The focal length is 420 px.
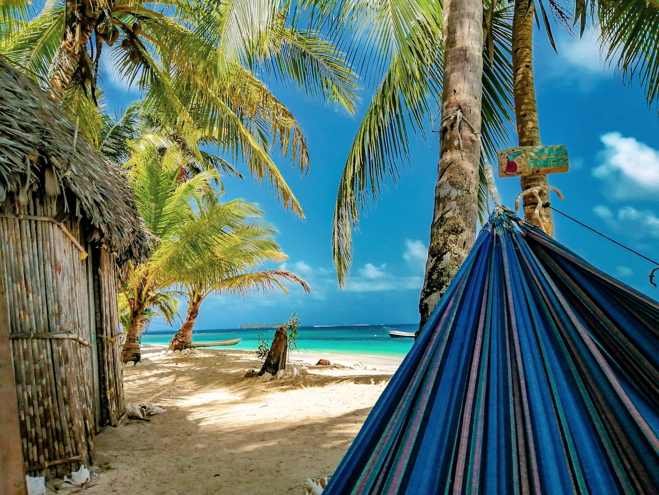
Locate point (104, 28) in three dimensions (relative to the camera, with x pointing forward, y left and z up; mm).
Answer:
(3539, 1908, 1848)

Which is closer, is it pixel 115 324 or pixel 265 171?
pixel 115 324

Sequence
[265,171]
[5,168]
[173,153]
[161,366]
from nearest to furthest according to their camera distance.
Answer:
1. [5,168]
2. [265,171]
3. [161,366]
4. [173,153]

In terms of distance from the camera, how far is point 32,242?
2.08 m

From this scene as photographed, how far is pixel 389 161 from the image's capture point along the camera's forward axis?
3592 millimetres

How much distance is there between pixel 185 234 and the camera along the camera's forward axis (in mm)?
5062

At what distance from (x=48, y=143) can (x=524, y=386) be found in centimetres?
230

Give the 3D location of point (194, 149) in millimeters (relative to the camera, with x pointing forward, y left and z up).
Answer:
(4824, 1556, 1125)

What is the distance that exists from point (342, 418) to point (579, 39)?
3044 mm

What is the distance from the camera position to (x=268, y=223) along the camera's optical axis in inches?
286

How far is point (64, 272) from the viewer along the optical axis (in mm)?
2232

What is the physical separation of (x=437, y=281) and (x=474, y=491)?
2.29 feet

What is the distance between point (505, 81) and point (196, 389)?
4.29 metres

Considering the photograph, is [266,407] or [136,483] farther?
[266,407]

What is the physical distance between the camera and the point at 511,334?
102cm

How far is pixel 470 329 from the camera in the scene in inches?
41.1

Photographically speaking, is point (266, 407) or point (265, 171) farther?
point (265, 171)

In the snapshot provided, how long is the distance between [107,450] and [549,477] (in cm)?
256

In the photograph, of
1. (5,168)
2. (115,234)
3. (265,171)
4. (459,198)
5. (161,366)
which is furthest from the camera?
(161,366)

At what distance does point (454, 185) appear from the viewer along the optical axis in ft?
4.82

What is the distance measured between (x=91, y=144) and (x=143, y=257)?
103 cm

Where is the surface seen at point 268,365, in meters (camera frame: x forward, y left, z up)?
(4.87, 0.71, -1.37)

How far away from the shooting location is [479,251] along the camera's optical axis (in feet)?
3.81
